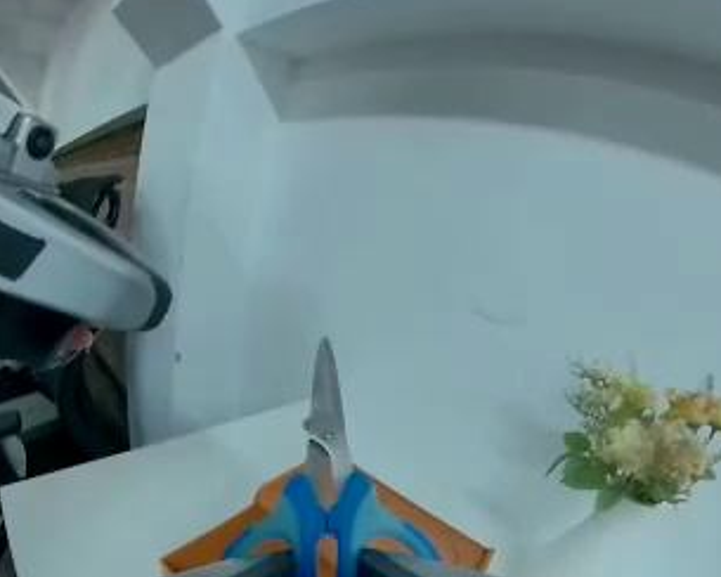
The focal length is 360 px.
closest to lens, the spot at pixel (587, 481) or the spot at pixel (393, 261) = spot at pixel (587, 481)
the scissors range from camera (millimetres) = 113
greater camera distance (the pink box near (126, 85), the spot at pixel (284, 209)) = Not visible.
the orange box near (436, 530) camera distance (millimetres) = 341
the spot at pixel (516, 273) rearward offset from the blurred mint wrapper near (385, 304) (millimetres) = Not visible.
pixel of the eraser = Eraser not visible.
